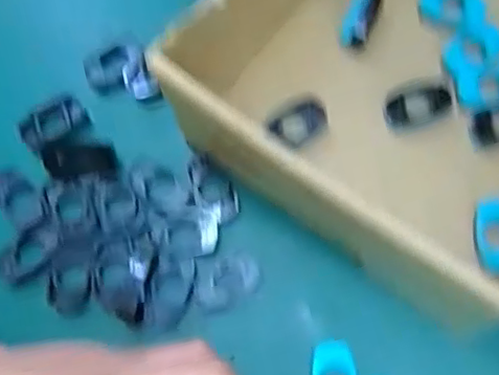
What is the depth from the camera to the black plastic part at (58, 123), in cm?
30.0
